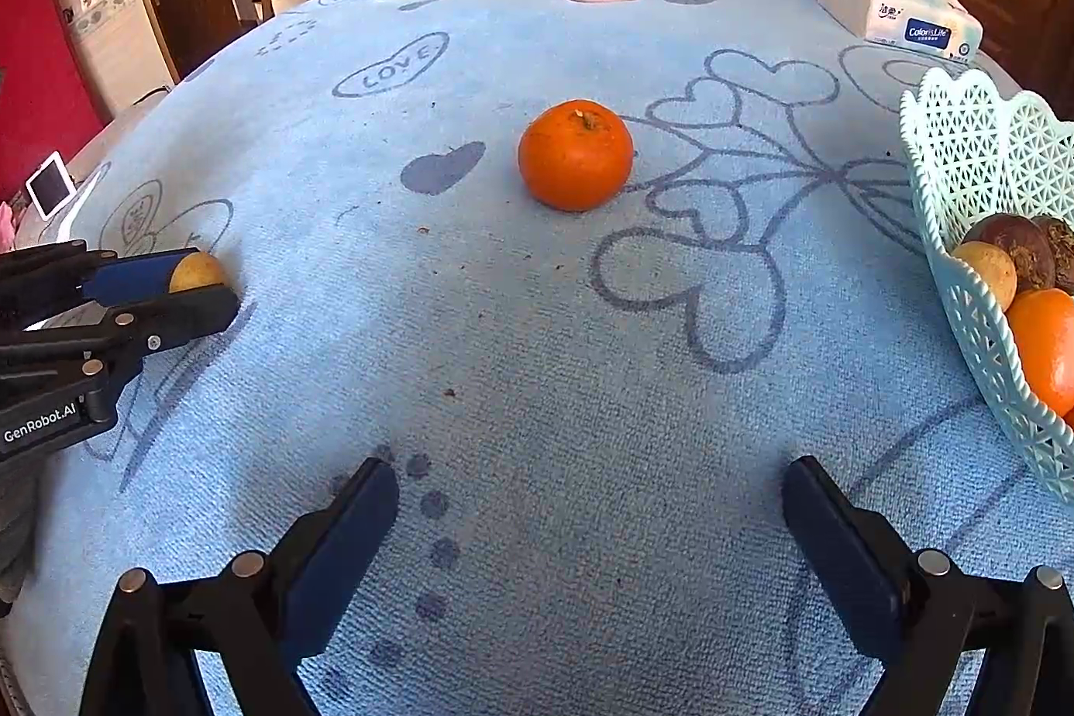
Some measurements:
> Would the orange at pixel 574,156 go between two walls 8cm apart? Answer yes or no.
Yes
> Depth to the orange at pixel 574,156, please.
14.2cm
